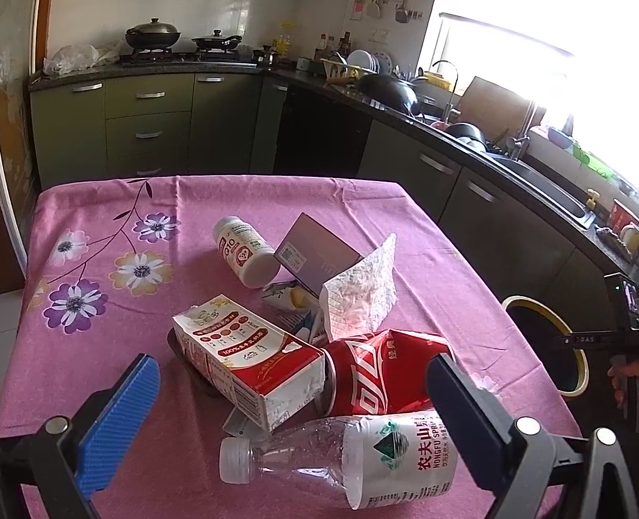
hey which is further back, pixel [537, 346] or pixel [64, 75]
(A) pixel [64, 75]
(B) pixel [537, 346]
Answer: (A)
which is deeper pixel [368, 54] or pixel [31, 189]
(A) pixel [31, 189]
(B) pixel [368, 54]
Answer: (B)
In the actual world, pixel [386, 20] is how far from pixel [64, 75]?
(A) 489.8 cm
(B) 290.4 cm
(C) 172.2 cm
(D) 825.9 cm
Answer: (C)
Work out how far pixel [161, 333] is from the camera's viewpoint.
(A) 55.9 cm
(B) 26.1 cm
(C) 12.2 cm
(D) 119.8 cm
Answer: (B)
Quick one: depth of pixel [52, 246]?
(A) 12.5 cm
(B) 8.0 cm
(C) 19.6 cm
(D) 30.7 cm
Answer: (D)
